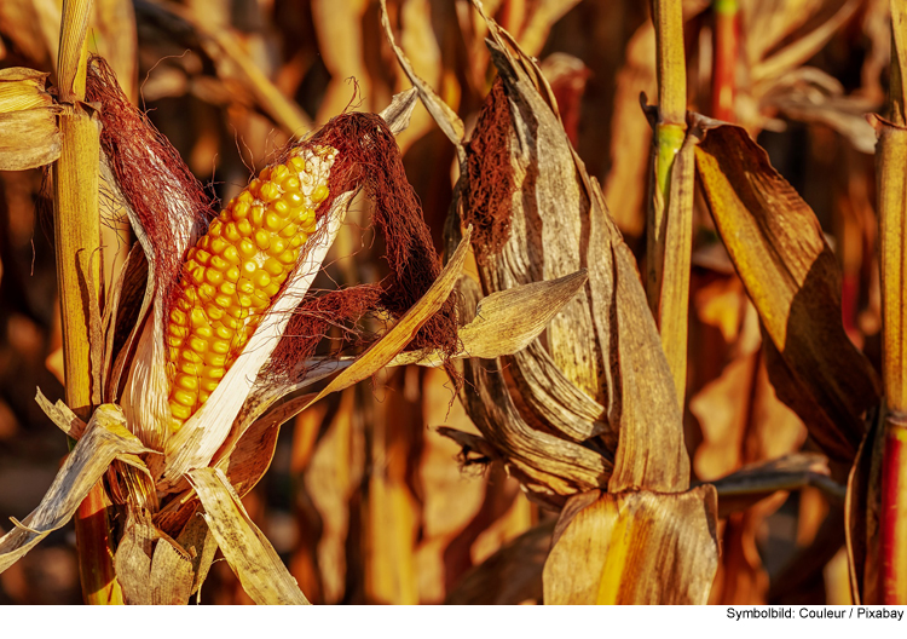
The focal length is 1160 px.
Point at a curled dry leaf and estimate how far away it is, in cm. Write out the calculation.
Position in the image: (789, 287)
Edge pixels: (716, 122), (854, 454)
Apparent size = √((854 - 716)² + (454 - 122)²) = 360 px
Physical size ≈ 19.1 cm
Distance = focal length · physical size / apparent size = 1160 · 19.1 / 360 = 61.5 cm
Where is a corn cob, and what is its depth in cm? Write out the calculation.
Position in the image: (238, 275)
Edge pixels: (171, 425), (316, 147)
Apparent size = √((316 - 171)² + (425 - 147)²) = 314 px
Physical size ≈ 13.1 cm
Distance = focal length · physical size / apparent size = 1160 · 13.1 / 314 = 48.4 cm
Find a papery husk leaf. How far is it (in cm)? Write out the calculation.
Position in the image: (602, 298)
Edge pixels: (486, 18), (664, 490)
Apparent size = √((664 - 486)² + (490 - 18)²) = 504 px
Physical size ≈ 24.9 cm
Distance = focal length · physical size / apparent size = 1160 · 24.9 / 504 = 57.3 cm
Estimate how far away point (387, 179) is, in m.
0.52
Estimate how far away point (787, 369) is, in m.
0.65
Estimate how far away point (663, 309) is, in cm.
57.7
